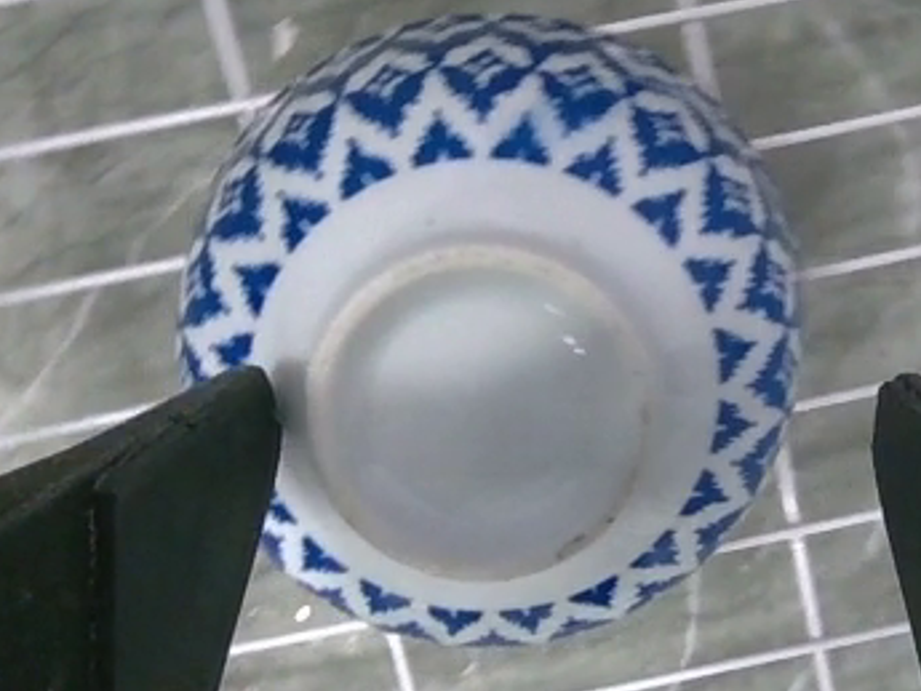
> Can the hand, opened 49 millimeters, get around the bowl seen at column 497, row 254?
No
